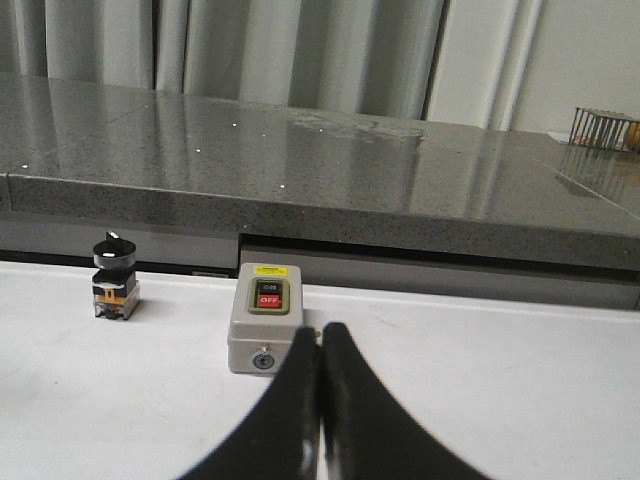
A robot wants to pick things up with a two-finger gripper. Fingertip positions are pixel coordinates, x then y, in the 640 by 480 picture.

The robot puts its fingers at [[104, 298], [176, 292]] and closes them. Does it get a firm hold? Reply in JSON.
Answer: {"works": false, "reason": "misses"}

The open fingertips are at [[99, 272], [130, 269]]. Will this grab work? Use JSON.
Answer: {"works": false, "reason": "too_narrow"}

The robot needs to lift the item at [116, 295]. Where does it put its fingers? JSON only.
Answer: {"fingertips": [[80, 272], [148, 268]]}

